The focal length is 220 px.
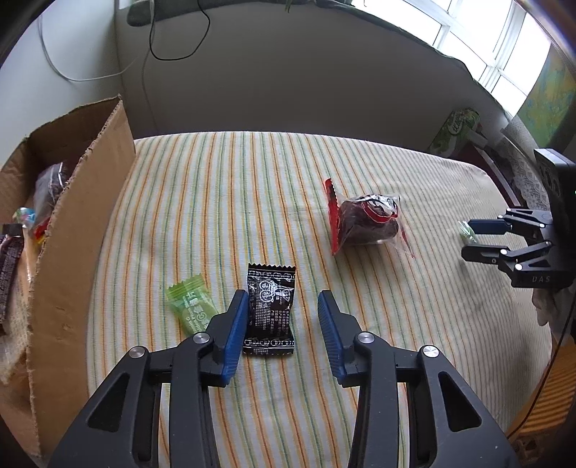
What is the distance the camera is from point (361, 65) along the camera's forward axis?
43.4cm

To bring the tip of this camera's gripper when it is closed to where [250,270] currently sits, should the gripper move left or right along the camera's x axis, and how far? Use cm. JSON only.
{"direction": "left", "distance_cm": 1.8}

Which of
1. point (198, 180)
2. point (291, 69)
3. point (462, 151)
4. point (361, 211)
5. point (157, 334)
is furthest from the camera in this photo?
point (462, 151)

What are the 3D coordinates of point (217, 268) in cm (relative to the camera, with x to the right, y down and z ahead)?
(-4.1, 1.7, 13.1)

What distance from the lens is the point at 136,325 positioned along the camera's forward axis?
103mm

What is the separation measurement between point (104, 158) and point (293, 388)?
188 mm

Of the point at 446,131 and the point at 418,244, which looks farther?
the point at 446,131

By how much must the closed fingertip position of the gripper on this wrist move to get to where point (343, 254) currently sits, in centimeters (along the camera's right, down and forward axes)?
(4.3, -2.4, 2.1)

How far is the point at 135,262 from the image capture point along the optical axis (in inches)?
4.80

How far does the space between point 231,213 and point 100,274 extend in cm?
10.6

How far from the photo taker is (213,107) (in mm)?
499

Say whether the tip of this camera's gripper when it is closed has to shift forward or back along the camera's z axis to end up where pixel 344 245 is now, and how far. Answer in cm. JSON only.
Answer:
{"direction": "forward", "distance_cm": 2.5}

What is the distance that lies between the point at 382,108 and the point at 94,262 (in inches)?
30.50

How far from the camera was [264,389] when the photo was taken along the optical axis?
0.10 meters

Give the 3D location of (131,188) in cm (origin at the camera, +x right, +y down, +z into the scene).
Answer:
(-12.7, -4.3, 15.0)

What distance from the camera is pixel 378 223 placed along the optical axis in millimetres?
134

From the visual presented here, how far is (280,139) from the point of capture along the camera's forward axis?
206mm

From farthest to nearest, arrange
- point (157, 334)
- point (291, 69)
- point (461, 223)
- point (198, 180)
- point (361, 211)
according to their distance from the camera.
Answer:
1. point (291, 69)
2. point (461, 223)
3. point (198, 180)
4. point (361, 211)
5. point (157, 334)

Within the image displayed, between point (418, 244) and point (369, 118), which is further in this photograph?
point (369, 118)

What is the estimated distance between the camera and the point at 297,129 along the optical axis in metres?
0.62

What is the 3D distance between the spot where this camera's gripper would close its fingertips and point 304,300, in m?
0.01

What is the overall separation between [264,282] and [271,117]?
0.58 meters

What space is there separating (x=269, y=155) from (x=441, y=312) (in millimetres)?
203

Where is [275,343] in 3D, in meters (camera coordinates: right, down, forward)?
(-0.004, 0.057, 0.111)

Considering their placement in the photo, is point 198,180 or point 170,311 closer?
point 170,311

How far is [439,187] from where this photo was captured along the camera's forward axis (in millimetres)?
223

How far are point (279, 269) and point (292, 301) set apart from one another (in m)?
0.02
